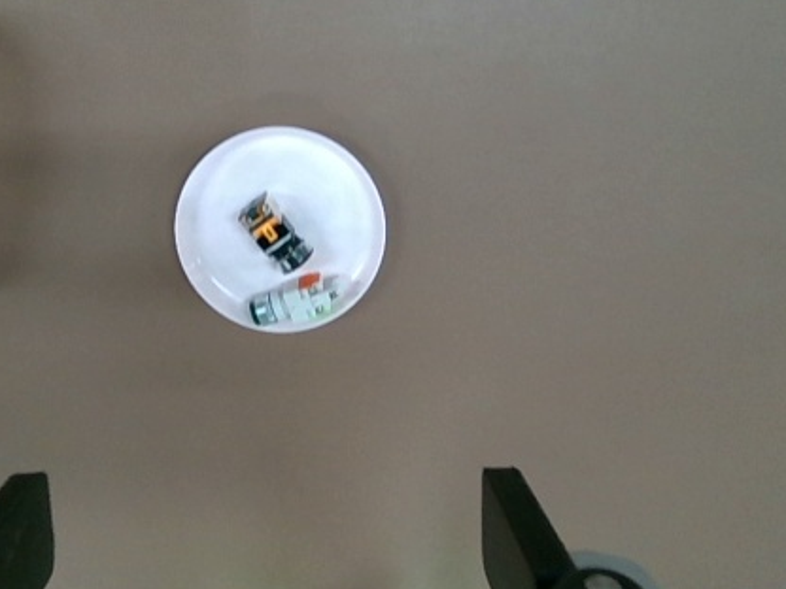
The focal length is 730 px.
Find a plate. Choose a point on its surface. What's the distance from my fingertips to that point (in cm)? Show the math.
Where the fingertips would meet: pixel (266, 484), depth ≈ 16.4 cm
Plate: pixel (324, 191), depth ≈ 64.1 cm
Ahead = object depth - fingertip depth = 64.1 - 16.4 = 47.7 cm
Right of the fingertips ≈ 1.9 cm
Down from the fingertips ≈ -8.3 cm
Distance = sqrt(ahead^2 + right^2 + down^2) = sqrt(47.7^2 + 1.9^2 + (-8.3)^2) = 48.5 cm
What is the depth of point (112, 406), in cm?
70.5
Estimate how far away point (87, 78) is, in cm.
63.6
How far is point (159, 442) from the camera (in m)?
0.711
